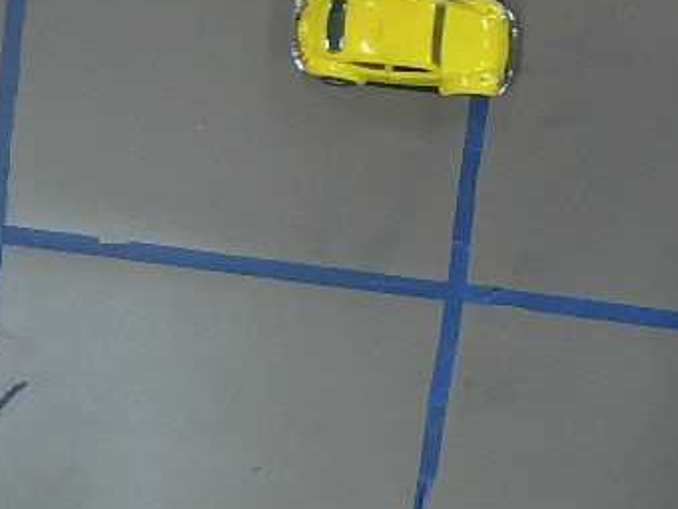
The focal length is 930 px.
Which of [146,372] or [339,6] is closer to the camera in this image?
[339,6]

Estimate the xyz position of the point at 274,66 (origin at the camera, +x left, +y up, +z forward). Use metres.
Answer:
(0.033, 0.097, 0.498)

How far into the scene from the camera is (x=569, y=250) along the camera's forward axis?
494mm

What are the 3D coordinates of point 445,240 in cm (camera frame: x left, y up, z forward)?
(-5.7, 0.7, 49.6)

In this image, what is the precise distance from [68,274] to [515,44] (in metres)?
0.27

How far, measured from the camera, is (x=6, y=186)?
1.653ft

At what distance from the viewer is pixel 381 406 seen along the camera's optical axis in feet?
1.64

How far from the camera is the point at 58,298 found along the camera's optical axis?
1.656 ft

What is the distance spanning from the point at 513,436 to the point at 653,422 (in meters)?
0.08

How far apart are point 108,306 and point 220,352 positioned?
6.4cm

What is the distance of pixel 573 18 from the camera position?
19.33 inches

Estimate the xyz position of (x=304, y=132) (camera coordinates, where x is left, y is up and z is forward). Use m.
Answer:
(0.018, 0.064, 0.498)

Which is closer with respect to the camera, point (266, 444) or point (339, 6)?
point (339, 6)

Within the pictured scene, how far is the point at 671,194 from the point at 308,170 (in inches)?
7.62

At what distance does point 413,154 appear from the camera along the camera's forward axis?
496mm

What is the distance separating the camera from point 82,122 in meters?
0.50

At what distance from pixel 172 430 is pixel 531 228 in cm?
22.3

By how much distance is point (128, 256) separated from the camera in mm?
503

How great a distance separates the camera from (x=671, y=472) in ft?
1.63

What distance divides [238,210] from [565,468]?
22.6 cm
